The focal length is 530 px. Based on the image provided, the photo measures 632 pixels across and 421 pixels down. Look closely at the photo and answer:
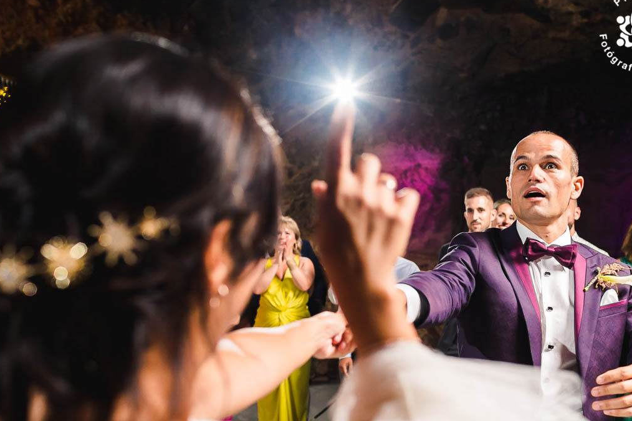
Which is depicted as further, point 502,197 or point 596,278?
point 502,197

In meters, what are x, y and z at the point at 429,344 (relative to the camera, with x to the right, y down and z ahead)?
(1.58, 1.87, 7.24)

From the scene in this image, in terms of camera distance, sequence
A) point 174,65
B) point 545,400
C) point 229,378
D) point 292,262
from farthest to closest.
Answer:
point 292,262 → point 229,378 → point 545,400 → point 174,65

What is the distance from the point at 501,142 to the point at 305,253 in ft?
13.6

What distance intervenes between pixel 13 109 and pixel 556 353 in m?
1.72

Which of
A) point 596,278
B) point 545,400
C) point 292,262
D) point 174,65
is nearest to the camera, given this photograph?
point 174,65

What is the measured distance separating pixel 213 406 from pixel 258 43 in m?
7.77

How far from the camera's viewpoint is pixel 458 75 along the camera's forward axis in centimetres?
763

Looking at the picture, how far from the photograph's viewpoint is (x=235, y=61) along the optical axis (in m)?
8.10

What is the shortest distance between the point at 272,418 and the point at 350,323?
4084 millimetres

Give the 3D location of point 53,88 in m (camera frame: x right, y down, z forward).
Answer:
(-0.28, -0.13, 0.58)

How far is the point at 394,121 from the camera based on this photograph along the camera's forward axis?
26.2 feet

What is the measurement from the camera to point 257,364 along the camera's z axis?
40.1 inches

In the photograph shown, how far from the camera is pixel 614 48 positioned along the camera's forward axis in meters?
6.81

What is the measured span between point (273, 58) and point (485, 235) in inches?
267

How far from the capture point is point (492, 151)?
25.0ft

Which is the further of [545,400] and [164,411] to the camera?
[545,400]

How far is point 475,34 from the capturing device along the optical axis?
7290 mm

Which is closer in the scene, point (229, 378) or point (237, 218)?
point (237, 218)

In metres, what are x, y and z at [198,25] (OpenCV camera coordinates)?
(-1.76, -2.78, 7.99)

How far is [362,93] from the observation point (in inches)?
312

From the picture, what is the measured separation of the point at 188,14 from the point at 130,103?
8.05 metres

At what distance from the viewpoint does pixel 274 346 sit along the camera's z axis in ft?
3.56
